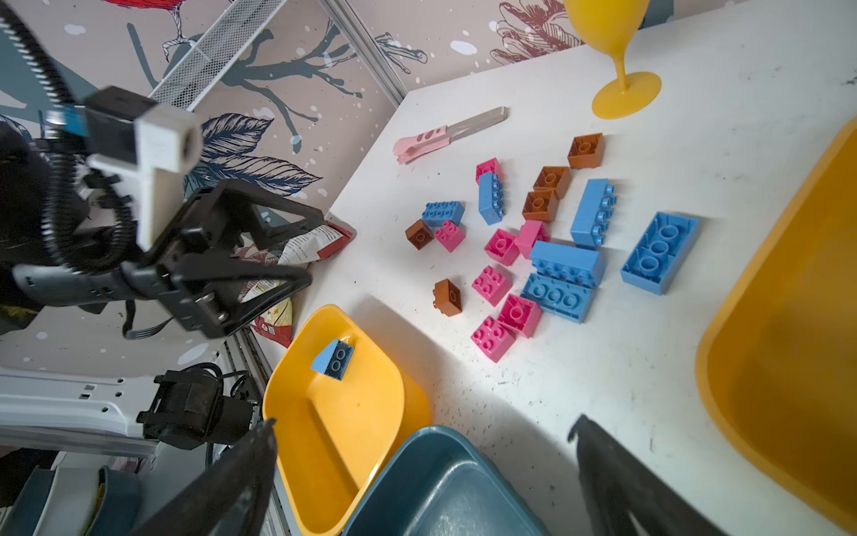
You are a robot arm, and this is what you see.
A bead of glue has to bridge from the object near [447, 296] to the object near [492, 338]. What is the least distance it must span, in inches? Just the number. 1.7
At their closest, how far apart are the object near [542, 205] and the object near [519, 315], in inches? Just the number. 3.7
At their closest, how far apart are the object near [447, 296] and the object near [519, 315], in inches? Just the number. 2.3
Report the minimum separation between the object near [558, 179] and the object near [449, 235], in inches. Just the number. 4.2
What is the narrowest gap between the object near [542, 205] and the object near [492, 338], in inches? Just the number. 4.8
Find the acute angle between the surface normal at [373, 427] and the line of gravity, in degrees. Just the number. 1
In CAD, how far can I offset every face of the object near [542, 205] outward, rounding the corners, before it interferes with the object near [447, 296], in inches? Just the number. 4.5
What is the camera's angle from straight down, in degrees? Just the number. 48
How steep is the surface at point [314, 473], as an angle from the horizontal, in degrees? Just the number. 79
